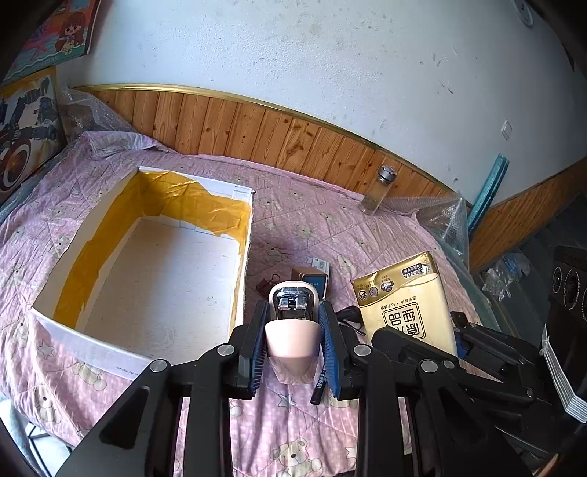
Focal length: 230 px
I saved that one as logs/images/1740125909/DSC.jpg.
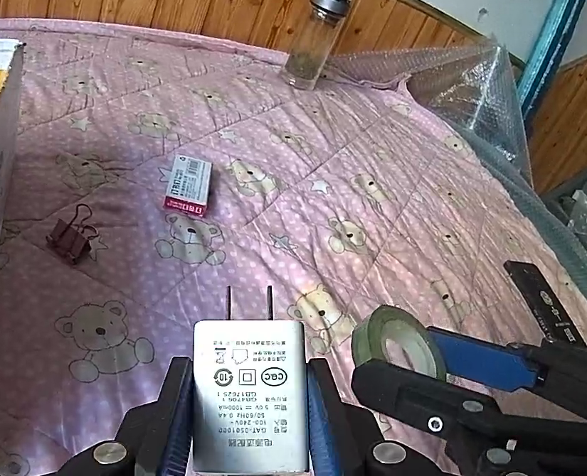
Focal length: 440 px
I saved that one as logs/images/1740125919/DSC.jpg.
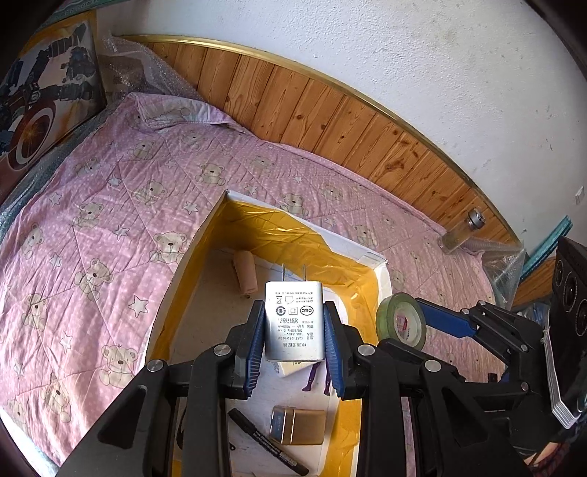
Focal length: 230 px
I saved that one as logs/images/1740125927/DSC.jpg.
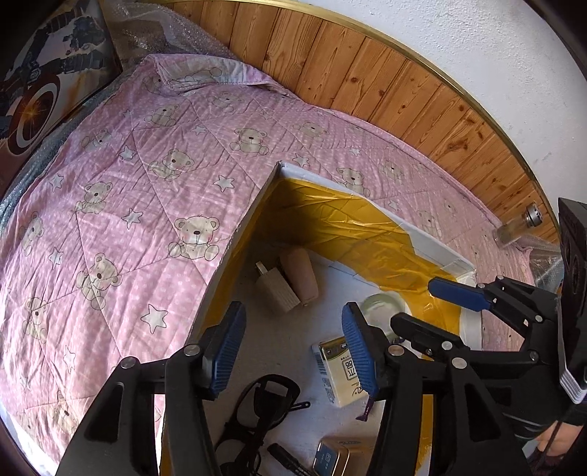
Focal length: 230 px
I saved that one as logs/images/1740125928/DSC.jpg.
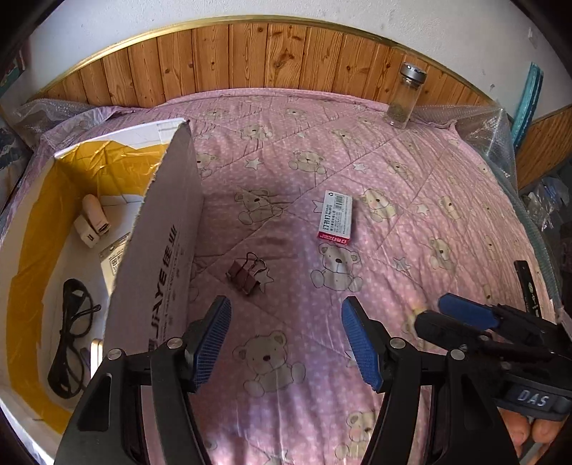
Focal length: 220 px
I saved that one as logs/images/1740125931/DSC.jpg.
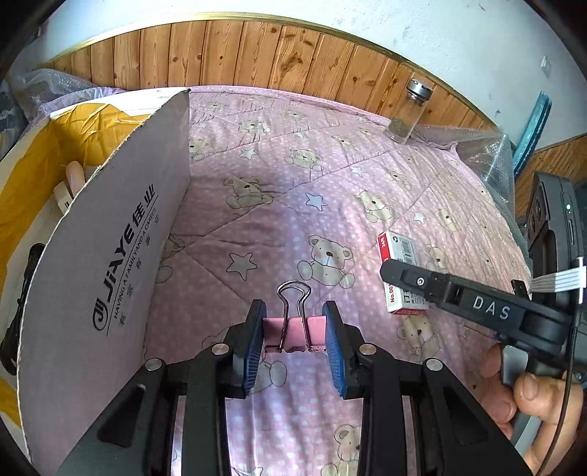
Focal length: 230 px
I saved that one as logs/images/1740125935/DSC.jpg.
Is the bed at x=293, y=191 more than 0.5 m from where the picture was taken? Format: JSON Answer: {"answer": false}
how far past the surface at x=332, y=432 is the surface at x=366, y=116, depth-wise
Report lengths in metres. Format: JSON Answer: {"answer_m": 0.399}
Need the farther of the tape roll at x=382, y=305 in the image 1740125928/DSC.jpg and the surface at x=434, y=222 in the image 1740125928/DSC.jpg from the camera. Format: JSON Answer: {"answer": "surface at x=434, y=222 in the image 1740125928/DSC.jpg"}
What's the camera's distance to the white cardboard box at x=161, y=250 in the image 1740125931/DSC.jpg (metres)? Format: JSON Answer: {"answer_m": 0.138}
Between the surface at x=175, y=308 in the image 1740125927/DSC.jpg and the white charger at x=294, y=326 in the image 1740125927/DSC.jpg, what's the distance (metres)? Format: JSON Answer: {"answer_m": 0.151}
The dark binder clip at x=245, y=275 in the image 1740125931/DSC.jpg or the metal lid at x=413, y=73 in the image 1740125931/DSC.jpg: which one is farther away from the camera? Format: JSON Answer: {"answer": "metal lid"}
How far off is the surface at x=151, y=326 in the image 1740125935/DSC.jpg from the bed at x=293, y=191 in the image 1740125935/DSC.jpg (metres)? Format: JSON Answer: {"answer_m": 0.221}
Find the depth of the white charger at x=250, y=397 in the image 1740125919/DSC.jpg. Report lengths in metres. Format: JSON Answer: {"answer_m": 0.106}
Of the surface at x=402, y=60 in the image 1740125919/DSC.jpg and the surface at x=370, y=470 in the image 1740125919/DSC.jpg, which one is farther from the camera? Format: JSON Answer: {"answer": "surface at x=402, y=60 in the image 1740125919/DSC.jpg"}
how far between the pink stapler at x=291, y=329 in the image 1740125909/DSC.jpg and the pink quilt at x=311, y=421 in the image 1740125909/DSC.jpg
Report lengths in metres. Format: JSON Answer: {"answer_m": 0.245}
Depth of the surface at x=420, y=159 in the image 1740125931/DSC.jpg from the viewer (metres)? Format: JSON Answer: {"answer_m": 0.397}
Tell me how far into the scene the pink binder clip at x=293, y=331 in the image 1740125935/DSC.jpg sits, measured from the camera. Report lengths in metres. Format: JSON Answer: {"answer_m": 0.113}
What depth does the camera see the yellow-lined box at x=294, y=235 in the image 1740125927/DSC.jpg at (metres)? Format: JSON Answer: {"answer_m": 0.280}
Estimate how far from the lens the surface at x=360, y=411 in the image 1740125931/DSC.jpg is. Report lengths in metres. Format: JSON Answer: {"answer_m": 0.157}
